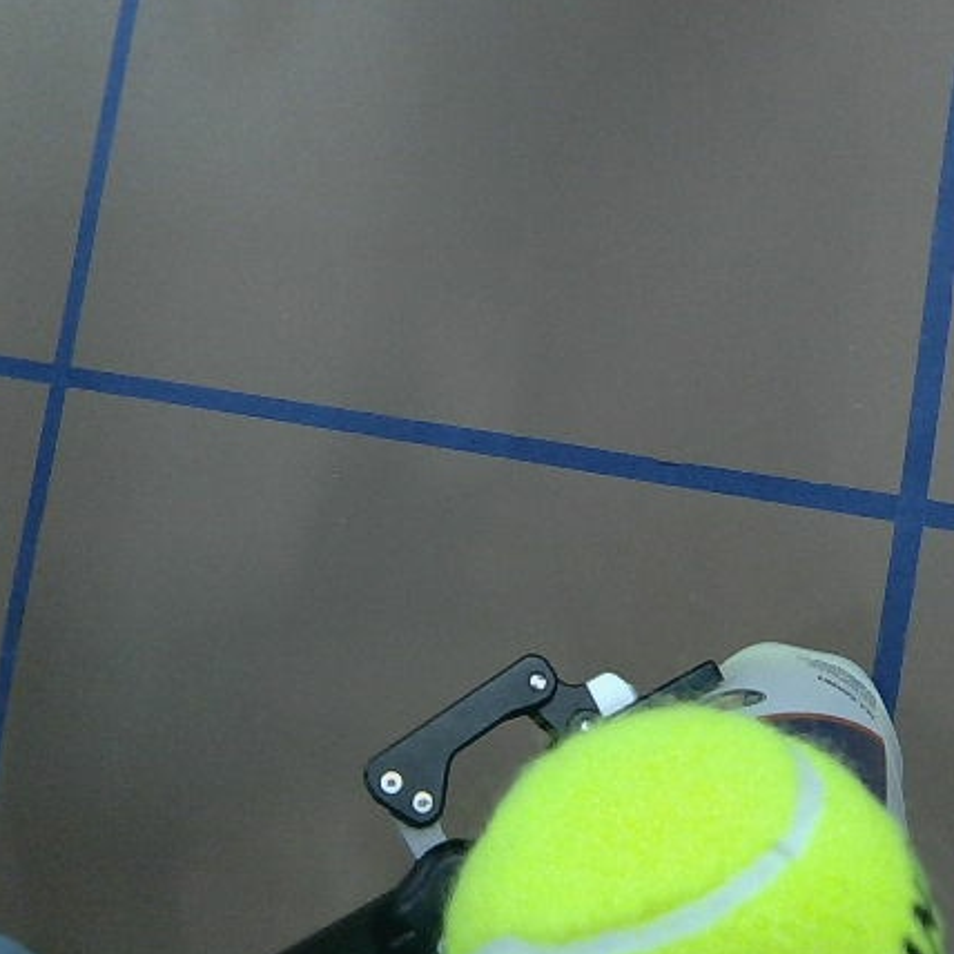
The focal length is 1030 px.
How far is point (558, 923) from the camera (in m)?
0.117
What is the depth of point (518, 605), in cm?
42.4
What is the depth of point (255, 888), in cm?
44.8
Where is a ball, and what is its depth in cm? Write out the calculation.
Pixel: (685, 841)
Endpoints: (475, 842), (908, 842)
Size in the image = 908 − 475 = 433 px
Actual size ≈ 5.5 cm
Distance = focal length × actual size ÷ size in the image = 1030 × 5.5 ÷ 433 = 13.1 cm
